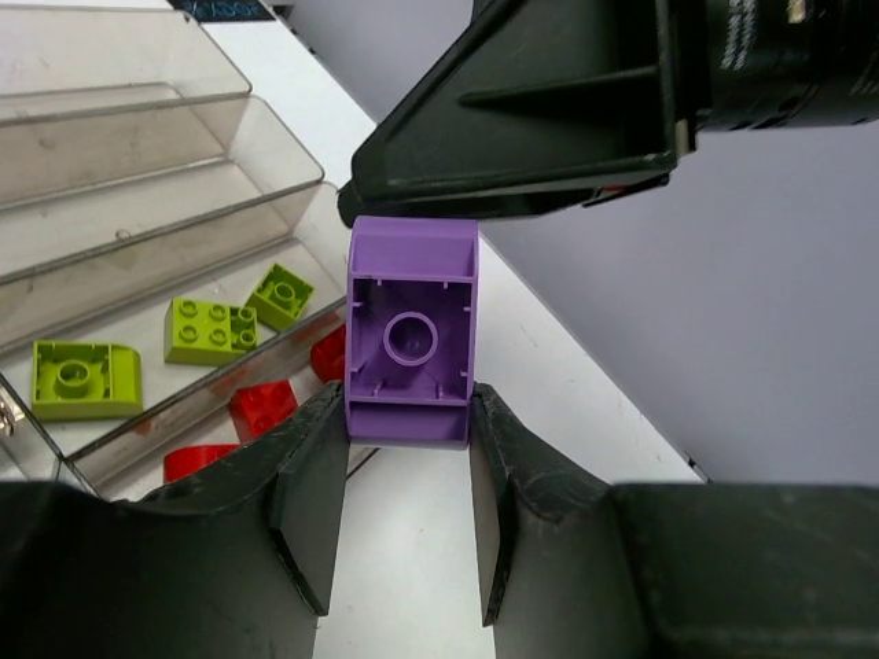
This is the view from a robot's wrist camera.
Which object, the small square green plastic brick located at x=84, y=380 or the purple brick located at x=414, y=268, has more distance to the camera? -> The small square green plastic brick.
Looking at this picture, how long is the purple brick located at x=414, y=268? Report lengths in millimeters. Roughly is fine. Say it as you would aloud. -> Fifty-seven millimetres.
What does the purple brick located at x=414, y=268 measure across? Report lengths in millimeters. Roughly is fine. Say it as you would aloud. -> Thirty-two millimetres.
